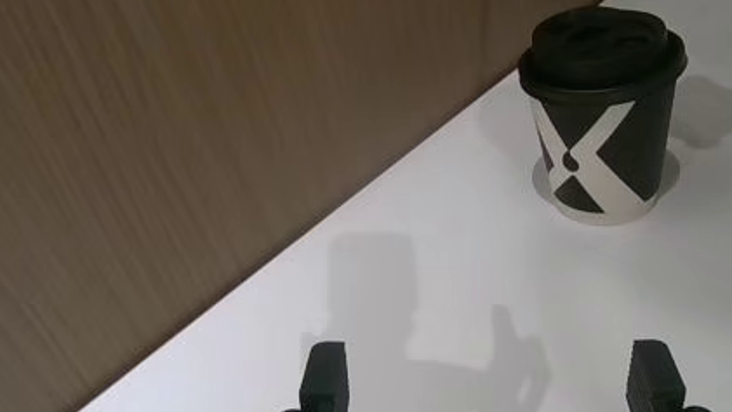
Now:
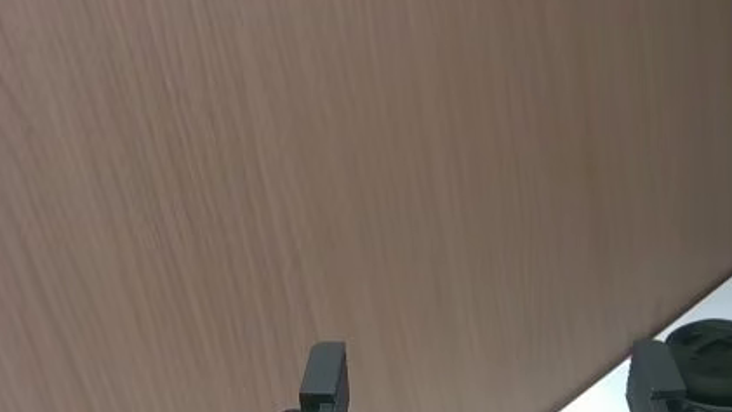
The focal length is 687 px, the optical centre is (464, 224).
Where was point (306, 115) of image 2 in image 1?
out of view
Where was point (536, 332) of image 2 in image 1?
[407, 48]
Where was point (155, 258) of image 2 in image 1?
out of view
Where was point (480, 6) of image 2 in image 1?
out of view
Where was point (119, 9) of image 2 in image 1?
out of view
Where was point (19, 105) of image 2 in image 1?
out of view
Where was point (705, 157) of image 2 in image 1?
out of view
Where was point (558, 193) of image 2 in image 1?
out of view
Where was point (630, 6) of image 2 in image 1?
out of view
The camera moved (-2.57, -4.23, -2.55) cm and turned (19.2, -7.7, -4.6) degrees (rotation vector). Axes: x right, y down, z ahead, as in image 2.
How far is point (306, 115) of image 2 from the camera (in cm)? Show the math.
In image 1: out of view, so can't triangulate
Estimated depth ≈ 37.6 cm
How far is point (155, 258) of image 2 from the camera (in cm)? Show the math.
In image 1: out of view, so can't triangulate
Estimated depth ≈ 32.6 cm
